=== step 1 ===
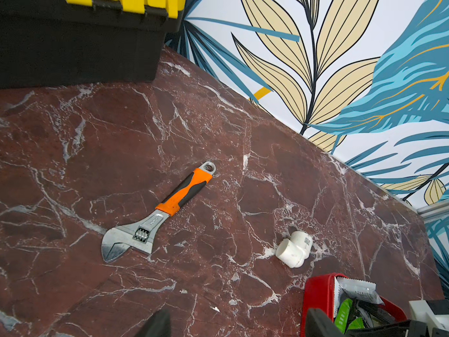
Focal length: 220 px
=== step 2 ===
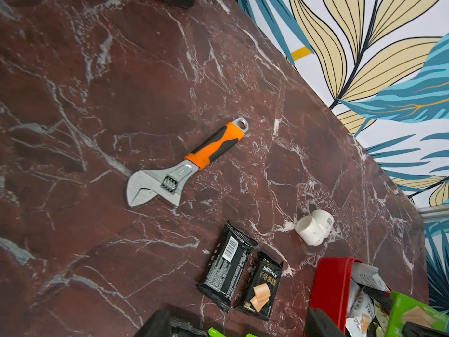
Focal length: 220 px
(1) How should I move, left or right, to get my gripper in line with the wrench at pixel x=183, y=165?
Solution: Left.
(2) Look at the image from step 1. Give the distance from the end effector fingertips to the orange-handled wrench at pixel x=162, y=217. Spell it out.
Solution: Two hundred twenty-five millimetres.
